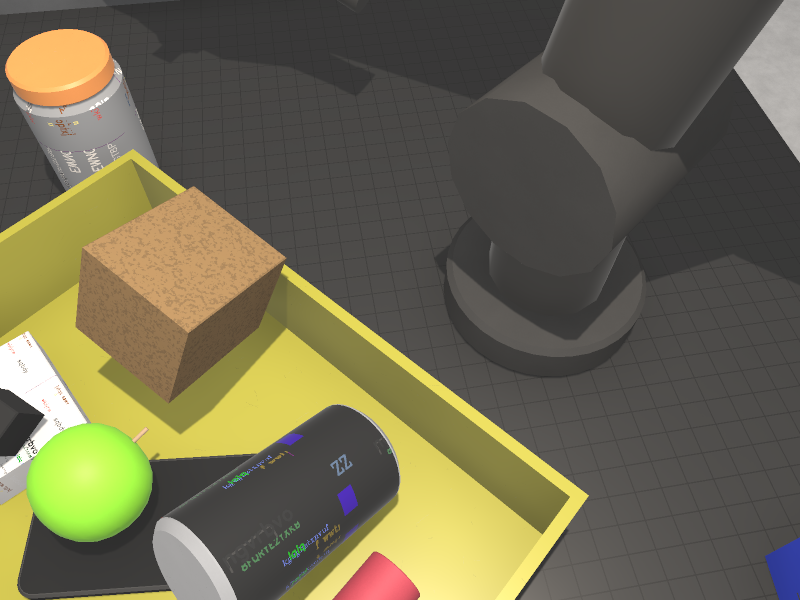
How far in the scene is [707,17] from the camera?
0.853ft

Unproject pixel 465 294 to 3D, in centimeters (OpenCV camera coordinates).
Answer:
(4.5, -0.4, 46.7)

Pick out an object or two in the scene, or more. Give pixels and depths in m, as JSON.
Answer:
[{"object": "box", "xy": [175, 290], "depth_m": 0.352}]

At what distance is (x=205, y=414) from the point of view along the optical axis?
0.448 metres

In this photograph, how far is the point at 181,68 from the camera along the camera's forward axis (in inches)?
25.67

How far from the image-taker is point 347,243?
53.5cm

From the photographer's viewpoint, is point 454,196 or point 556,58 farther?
point 454,196

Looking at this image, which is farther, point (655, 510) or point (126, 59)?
point (126, 59)

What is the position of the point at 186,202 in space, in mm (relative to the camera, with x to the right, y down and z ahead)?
(-124, -57, 394)

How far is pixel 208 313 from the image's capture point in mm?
351

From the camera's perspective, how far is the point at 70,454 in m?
0.352

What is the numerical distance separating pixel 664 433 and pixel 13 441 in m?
0.402

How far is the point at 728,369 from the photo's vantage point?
47.7cm

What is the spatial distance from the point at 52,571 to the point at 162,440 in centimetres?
9.3

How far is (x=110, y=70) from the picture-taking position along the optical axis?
18.15 inches

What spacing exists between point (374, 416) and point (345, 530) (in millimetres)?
105

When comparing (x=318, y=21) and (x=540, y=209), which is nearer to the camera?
(x=540, y=209)

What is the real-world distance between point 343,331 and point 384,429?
0.076 metres
